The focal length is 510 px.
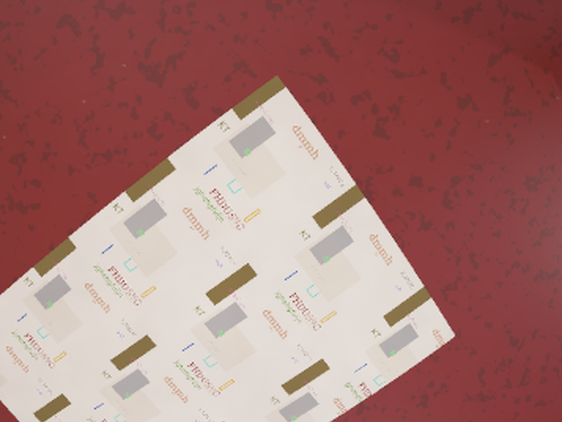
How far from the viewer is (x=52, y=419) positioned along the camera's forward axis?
1.073 ft

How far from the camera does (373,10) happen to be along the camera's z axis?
11.62 inches

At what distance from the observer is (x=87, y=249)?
0.308 metres

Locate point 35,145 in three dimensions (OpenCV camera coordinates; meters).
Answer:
(-0.154, -0.042, 0.295)

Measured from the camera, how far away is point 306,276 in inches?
12.59

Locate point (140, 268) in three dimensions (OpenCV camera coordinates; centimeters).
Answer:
(-8.8, 3.6, 31.2)

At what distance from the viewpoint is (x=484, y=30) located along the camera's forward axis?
0.301 meters

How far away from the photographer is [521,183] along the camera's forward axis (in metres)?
0.319

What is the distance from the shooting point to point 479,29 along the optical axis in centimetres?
30.1

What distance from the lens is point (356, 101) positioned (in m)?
0.304

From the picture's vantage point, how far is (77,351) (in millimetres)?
319
